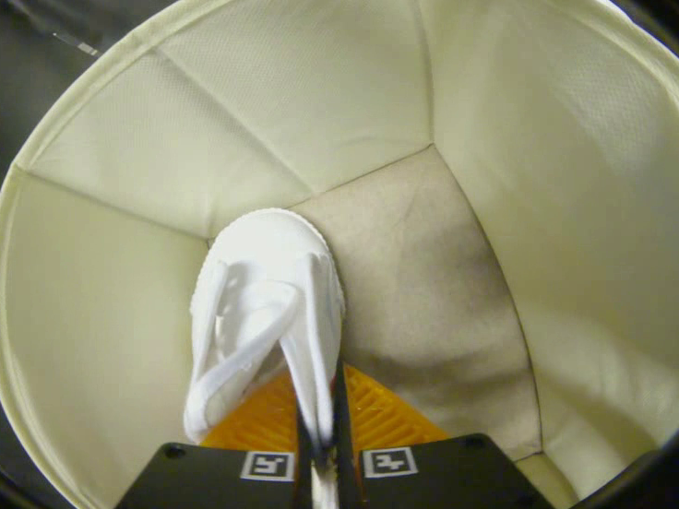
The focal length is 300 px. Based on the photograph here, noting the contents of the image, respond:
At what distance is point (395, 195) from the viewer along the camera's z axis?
192mm

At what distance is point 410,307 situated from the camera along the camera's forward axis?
17.6cm

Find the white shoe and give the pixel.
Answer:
(266, 307)

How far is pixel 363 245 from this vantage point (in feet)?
0.623

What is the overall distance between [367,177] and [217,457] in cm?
19.4

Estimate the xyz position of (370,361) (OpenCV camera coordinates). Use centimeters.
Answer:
(2.0, 7.4, 17.3)

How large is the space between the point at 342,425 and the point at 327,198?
15.9cm

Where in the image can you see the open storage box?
[108,326]

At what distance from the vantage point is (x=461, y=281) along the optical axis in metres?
0.172

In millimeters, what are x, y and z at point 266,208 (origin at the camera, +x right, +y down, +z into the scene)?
(-49, -36, 199)

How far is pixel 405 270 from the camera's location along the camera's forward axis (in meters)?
0.181

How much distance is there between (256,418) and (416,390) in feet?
0.353

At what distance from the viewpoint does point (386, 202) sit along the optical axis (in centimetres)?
19.3

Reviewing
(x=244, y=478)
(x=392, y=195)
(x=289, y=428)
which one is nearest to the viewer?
(x=244, y=478)

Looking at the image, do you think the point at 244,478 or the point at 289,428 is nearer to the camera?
the point at 244,478

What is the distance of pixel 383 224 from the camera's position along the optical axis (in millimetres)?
190

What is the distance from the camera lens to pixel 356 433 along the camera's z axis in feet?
0.282

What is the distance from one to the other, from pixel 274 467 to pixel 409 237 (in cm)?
15.9

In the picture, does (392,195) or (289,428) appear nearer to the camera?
(289,428)
